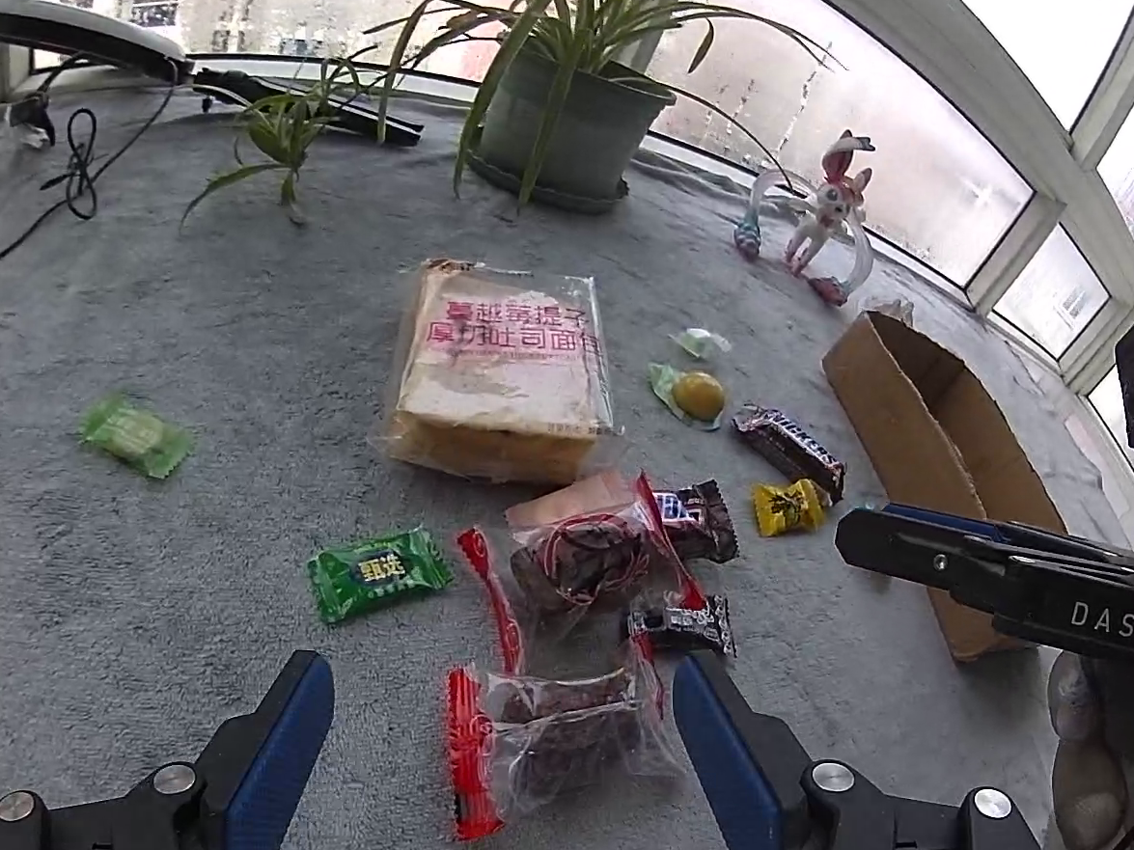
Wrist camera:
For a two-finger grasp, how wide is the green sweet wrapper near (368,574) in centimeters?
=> Maybe 2.4 centimeters.
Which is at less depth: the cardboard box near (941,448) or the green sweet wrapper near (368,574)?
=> The green sweet wrapper sits closer.
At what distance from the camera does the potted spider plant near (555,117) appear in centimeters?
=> The depth is 32.2 centimeters.
